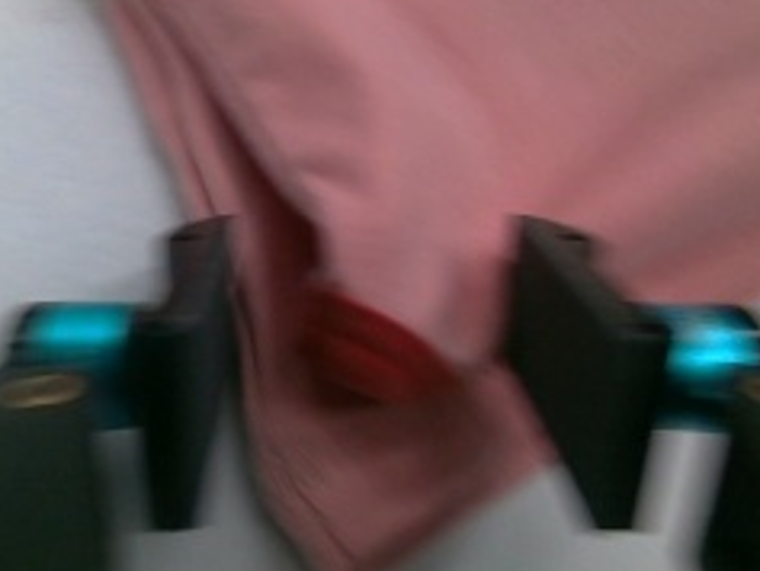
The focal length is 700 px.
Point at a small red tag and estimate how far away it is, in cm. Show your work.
Location: (360, 348)
Opposite edges: (306, 323), (447, 393)
Size in pixels = √((447 - 306)² + (393 - 323)²) = 157 px
True size ≈ 2.2 cm
Distance from the camera = focal length × true size / size in pixels = 700 × 2.2 / 157 = 9.8 cm
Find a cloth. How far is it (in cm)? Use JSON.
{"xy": [594, 40], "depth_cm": 16.5}
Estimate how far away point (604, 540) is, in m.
0.11
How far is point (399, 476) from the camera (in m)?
0.09
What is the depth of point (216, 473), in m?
0.09
